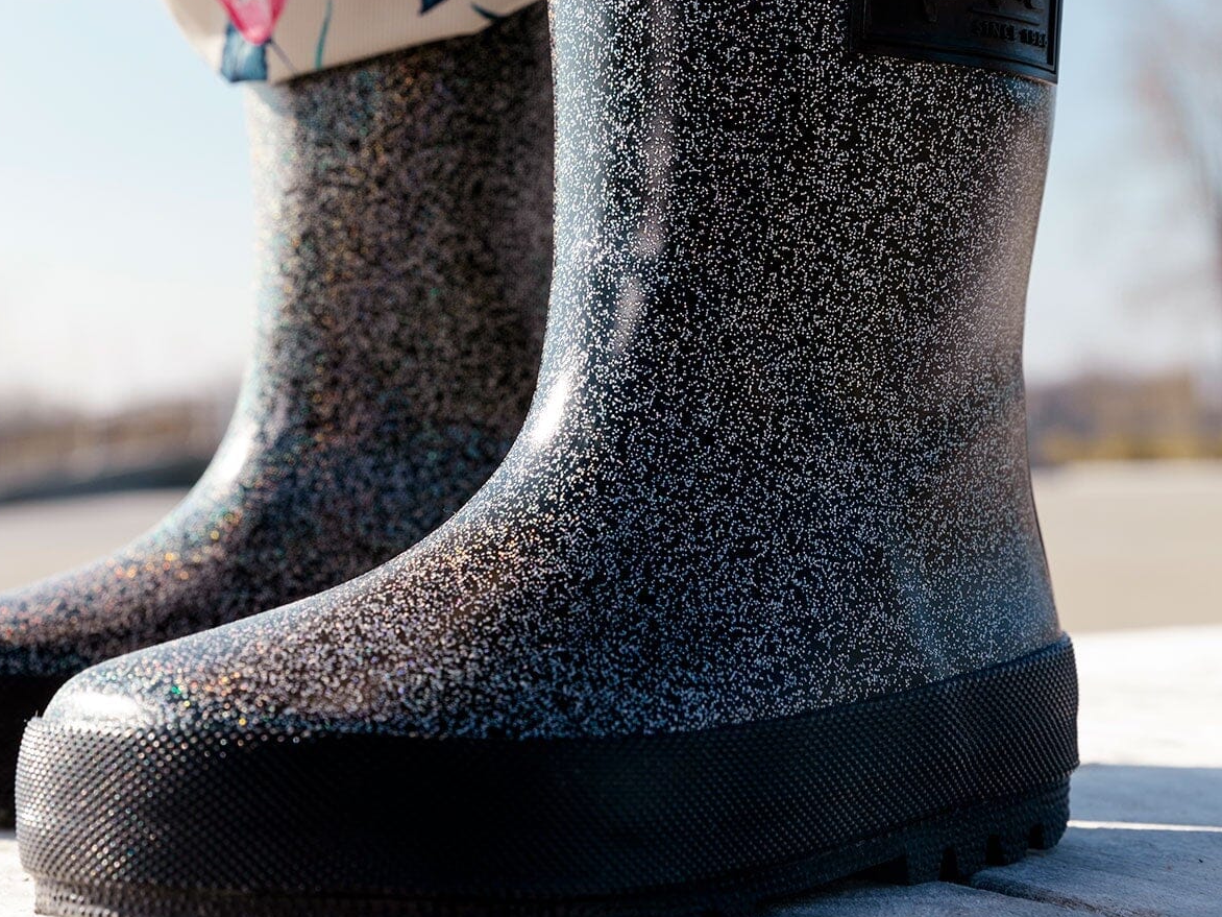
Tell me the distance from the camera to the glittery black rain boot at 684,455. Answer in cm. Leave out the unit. 44.9
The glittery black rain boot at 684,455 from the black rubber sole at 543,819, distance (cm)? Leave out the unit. 6.6
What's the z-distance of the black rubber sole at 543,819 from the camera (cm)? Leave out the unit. 41.3
